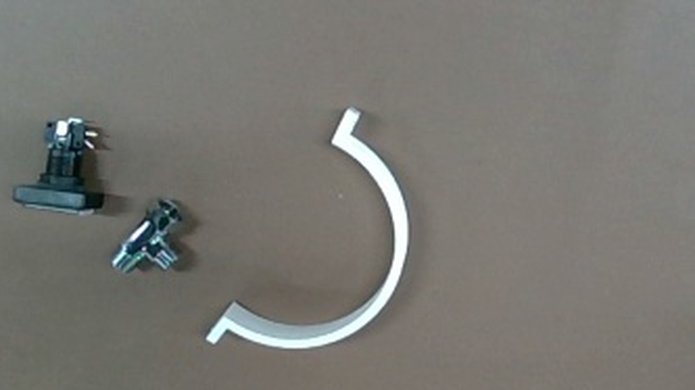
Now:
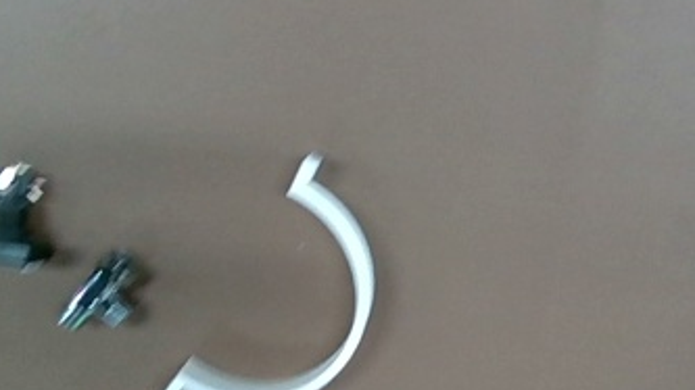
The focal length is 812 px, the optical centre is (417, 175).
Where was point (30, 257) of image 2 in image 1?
[84, 205]
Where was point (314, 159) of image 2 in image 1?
[354, 112]
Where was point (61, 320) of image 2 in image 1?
[114, 262]
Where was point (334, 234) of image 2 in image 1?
[373, 183]
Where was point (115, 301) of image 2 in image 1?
[163, 248]
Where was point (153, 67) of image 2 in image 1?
[202, 23]
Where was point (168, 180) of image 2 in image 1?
[215, 130]
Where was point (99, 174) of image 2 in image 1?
[150, 124]
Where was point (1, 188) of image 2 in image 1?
[57, 136]
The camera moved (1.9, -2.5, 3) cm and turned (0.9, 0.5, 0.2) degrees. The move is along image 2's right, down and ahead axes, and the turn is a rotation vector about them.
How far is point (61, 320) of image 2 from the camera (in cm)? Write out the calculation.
Same point in image 1: (114, 262)
Lens distortion: small
With the camera's turn undone = (114, 262) rotated by (-0.9, -0.5, -0.2) degrees = (106, 276)
Disparity in x = 106 - 61 = 45 px
Pixels from centre = 106 - 417 = -311 px
Depth = (focal length × move right - pixels from centre × move ahead) / disparity = (812 × 1.9 - (-311) × 3) / 45 = (1542.8 - (-933)) / 45 = 2475.8 / 45 = 55.0 cm
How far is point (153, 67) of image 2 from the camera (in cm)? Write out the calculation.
Same point in image 1: (202, 23)
Lens distortion: small
With the camera's turn undone = (202, 23) rotated by (-0.9, -0.5, -0.2) degrees = (195, 37)
Disparity in x = 195 - 153 = 42 px
Pixels from centre = 195 - 417 = -222 px
Depth = (focal length × move right - pixels from centre × move ahead) / disparity = (812 × 1.9 - (-222) × 3) / 42 = (1542.8 - (-666)) / 42 = 2208.8 / 42 = 52.6 cm
